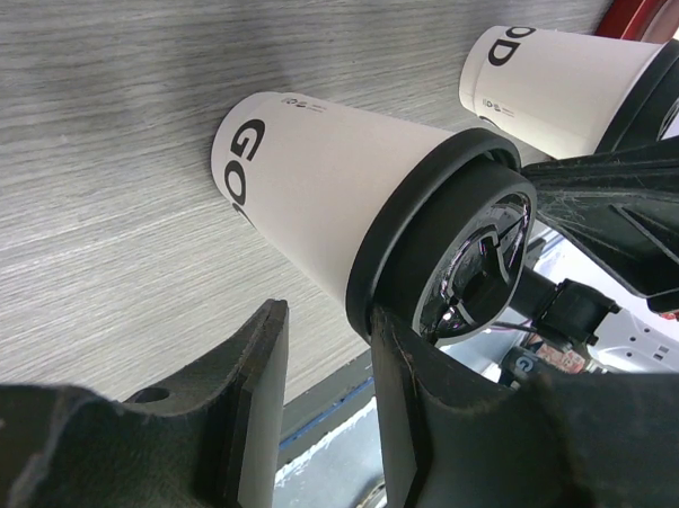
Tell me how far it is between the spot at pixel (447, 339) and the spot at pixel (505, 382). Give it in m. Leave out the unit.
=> 0.896
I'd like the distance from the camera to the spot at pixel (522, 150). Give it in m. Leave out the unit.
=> 0.459
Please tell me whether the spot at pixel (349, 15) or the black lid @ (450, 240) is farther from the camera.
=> spot at pixel (349, 15)
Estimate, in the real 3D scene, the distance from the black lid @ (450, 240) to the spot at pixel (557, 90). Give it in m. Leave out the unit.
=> 0.185
